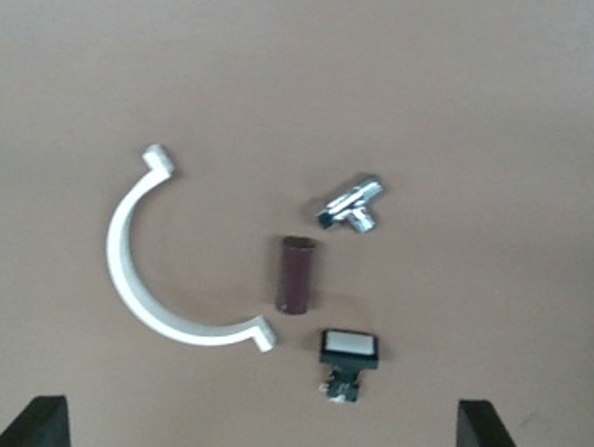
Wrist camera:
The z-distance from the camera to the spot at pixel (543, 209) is 21.5 inches.
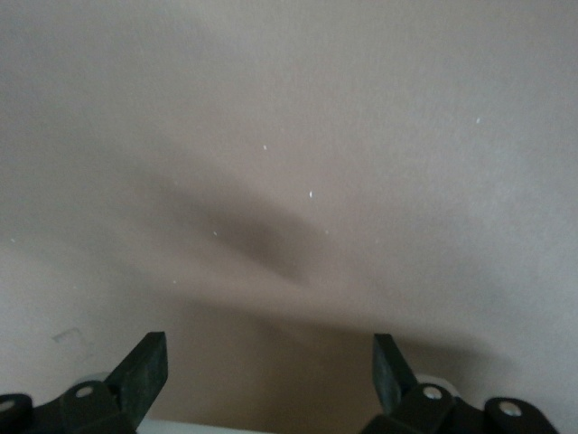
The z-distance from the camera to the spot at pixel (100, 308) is 8.6 inches.
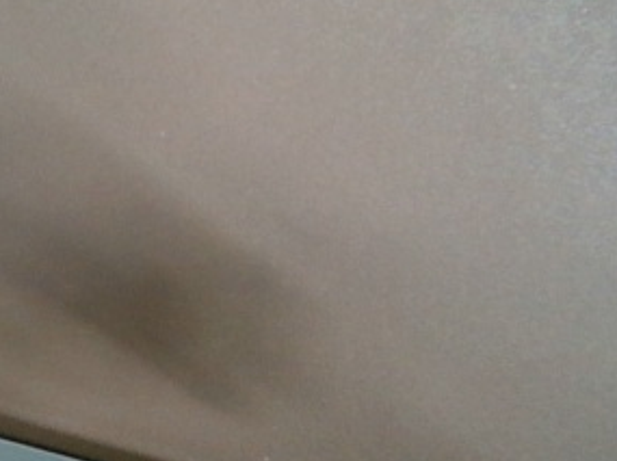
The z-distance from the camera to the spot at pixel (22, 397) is 7.9 inches.
